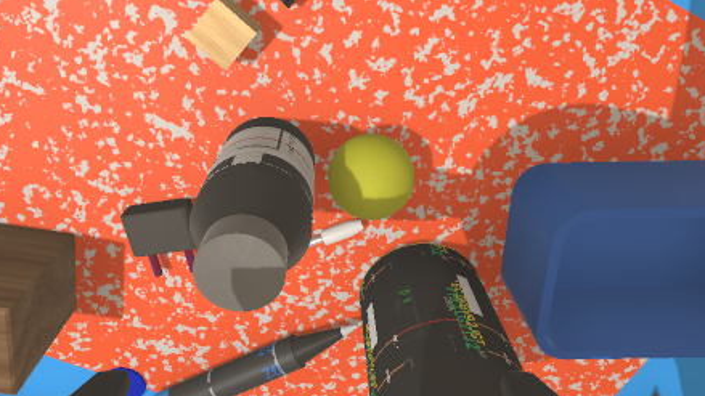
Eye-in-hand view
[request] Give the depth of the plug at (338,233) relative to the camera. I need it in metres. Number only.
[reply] 0.266
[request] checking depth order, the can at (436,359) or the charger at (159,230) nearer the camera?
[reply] can
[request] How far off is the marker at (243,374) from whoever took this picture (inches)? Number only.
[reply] 11.5
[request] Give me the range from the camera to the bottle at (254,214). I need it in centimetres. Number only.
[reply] 17.4
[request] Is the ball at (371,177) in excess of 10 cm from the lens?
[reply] Yes
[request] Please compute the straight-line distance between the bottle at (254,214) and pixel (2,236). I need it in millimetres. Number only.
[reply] 162
